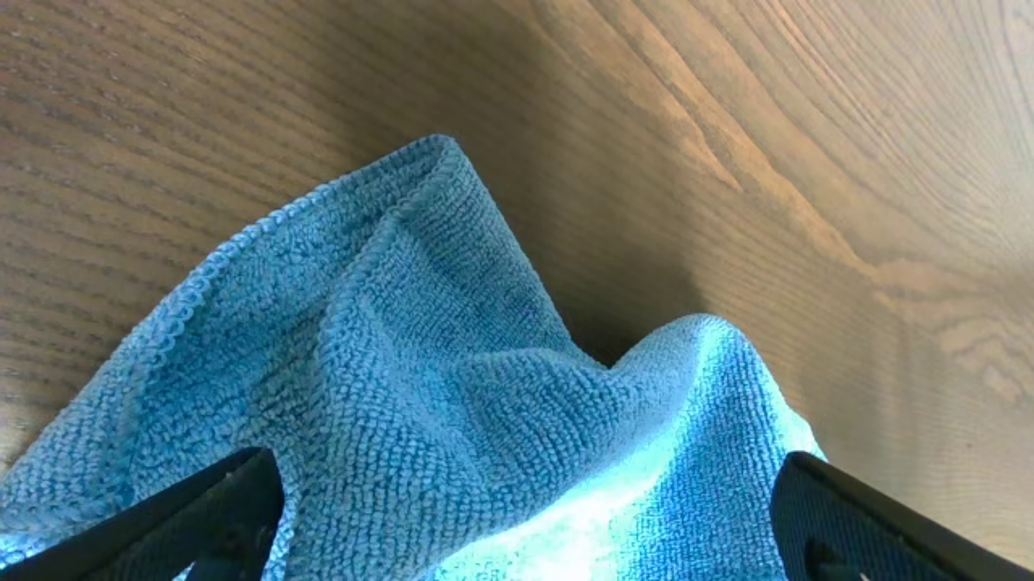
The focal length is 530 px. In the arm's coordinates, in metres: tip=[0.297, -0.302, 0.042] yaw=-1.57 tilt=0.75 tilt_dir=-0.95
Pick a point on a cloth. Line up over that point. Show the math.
Cloth: pixel (357, 346)
Spot straight below the gripper: (457, 444)
Gap right in the image: about -0.016 m
Gap up in the image: about 0.020 m
Image right, in the arm's axes = (cos(yaw), sin(yaw)) = (cos(-1.57), sin(-1.57)) = (0.001, -1.000)
Image up, in the arm's axes = (-sin(yaw), cos(yaw)) = (1.000, 0.001)
Move = gap right * image right + gap up * image up = -0.016 * (0.001, -1.000) + 0.020 * (1.000, 0.001) = (0.020, 0.016) m
Target = tip + move = (0.297, -0.302) + (0.020, 0.016) = (0.317, -0.286) m
Distance to move = sqrt(0.020^2 + 0.016^2) = 0.026 m
Already lined up (within 0.02 m)? 0.026 >= 0.02, so no
